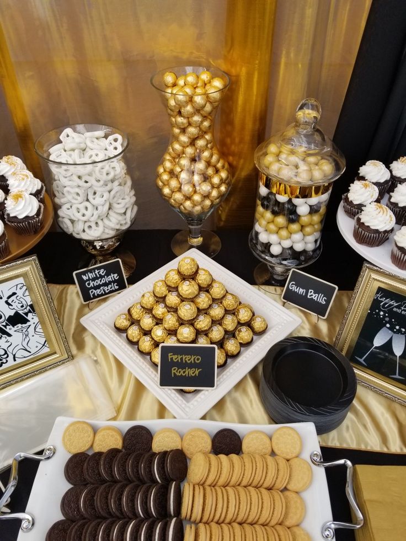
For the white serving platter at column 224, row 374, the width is 280 mm.
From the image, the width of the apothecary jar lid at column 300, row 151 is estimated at 130 mm.
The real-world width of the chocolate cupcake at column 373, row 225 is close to 75 mm.
